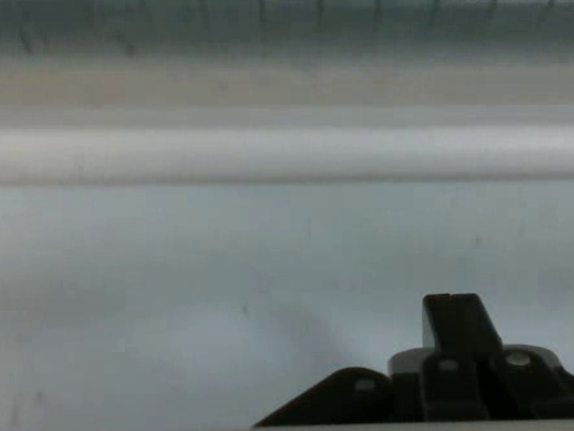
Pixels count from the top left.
Q: What's the depth to the spot at pixel (142, 369)? In mm, please.
A: Close to 267mm.
Q: How far does the camera sit from the spot at pixel (93, 292)? In mm, please.
A: The spot at pixel (93, 292) sits about 279mm away.
Q: In this picture, how far from the camera is the spot at pixel (292, 209)? In mm, please.
A: Depth: 289mm.
Q: Please tell me the depth of the spot at pixel (498, 235) as seen from the camera. In mm, please.
A: It's roughly 287mm from the lens.
